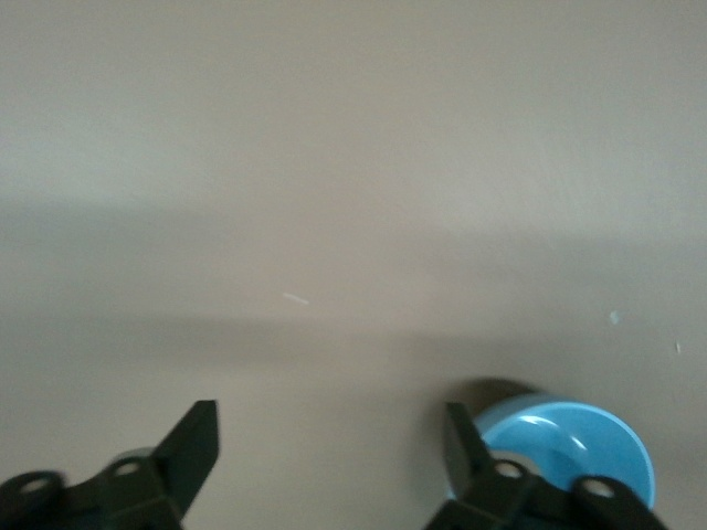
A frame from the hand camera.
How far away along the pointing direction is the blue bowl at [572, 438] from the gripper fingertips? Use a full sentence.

The gripper's remaining advance to be level with the blue bowl is 131 mm.

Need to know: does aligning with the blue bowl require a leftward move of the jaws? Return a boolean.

False

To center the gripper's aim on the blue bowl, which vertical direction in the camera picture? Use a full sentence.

In my own camera frame, to point at the blue bowl I have to go down.

